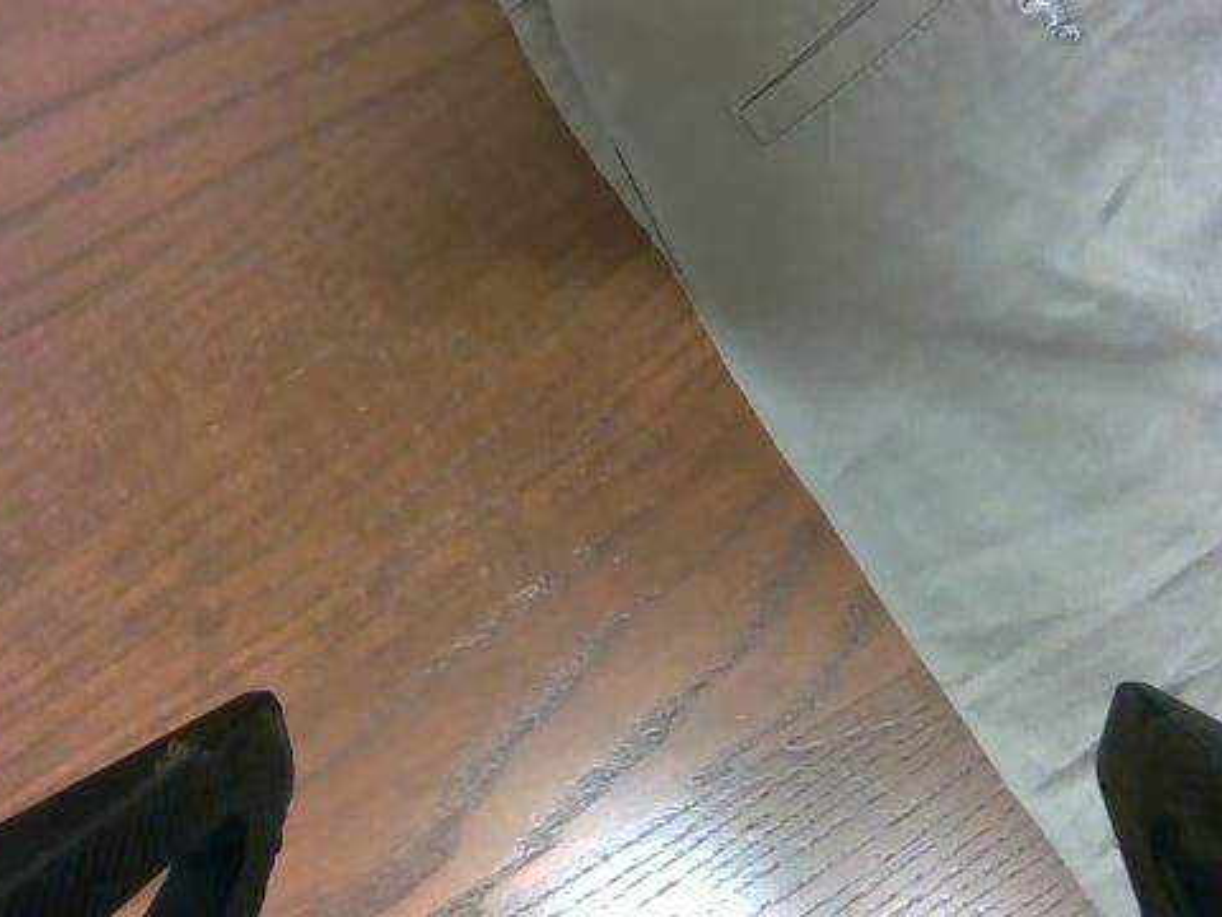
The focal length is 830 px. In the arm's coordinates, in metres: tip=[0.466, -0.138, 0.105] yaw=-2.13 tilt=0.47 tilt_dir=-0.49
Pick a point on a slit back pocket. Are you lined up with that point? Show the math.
Slit back pocket: at (843, 52)
Where the gripper would land: (704, 615)
Gap right in the picture ≈ 0.032 m
Gap up in the picture ≈ 0.132 m
Picture right, in the arm's axes = (cos(yaw), sin(yaw)) = (cos(-2.13), sin(-2.13)) = (-0.531, -0.848)
Picture up, in the arm's axes = (-sin(yaw), cos(yaw)) = (0.848, -0.531)
Move = gap right × picture right + gap up × picture up = 0.032 × (-0.531, -0.848) + 0.132 × (0.848, -0.531) = (0.095, -0.097) m
New position = tip + move = (0.466, -0.138) + (0.095, -0.097) = (0.561, -0.235) m
Distance to move = √(0.095² + (-0.097)²) = 0.136 m
Lined up (within 0.02 m)? 0.136 ≥ 0.02, so no
